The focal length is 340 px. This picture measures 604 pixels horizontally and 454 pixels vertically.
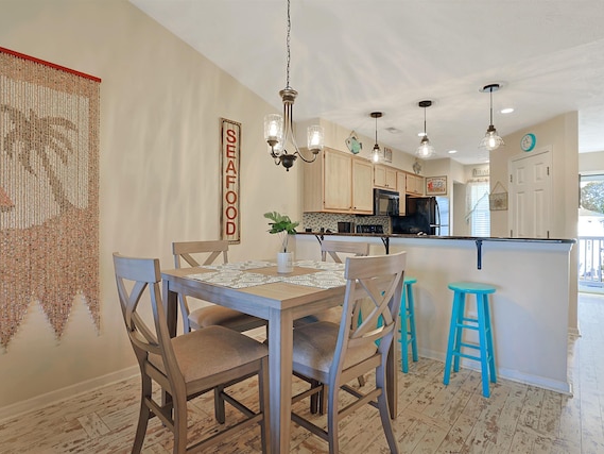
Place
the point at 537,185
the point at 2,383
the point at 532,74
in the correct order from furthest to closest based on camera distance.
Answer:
the point at 537,185 → the point at 532,74 → the point at 2,383

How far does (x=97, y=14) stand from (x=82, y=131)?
0.82m

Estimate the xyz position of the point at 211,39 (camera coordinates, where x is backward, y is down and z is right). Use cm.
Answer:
(-277, -154, -74)

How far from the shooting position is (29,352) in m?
2.06

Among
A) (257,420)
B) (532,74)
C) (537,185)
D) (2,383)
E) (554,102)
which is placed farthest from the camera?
(537,185)

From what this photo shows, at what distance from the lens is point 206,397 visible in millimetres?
2220

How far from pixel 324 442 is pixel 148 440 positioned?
92 cm

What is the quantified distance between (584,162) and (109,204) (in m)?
7.01

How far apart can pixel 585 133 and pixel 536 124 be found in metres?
0.95

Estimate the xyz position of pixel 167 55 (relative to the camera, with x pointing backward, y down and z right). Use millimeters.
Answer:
(-2720, -1380, -1089)

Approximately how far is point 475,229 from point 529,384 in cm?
539

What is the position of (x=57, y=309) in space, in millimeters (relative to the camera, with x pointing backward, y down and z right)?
(-2161, 532, -1571)

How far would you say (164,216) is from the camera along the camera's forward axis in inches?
107

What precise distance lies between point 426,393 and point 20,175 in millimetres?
2873

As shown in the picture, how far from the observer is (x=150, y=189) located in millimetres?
2633

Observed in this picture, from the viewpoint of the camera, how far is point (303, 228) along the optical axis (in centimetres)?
416

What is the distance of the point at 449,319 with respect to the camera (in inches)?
109

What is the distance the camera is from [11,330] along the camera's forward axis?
198cm

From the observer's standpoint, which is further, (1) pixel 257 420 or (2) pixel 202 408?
(2) pixel 202 408

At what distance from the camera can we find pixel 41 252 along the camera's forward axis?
2.08 m

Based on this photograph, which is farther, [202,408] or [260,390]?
[202,408]

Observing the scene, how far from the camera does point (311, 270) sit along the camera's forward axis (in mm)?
2100

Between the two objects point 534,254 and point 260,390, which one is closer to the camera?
point 260,390
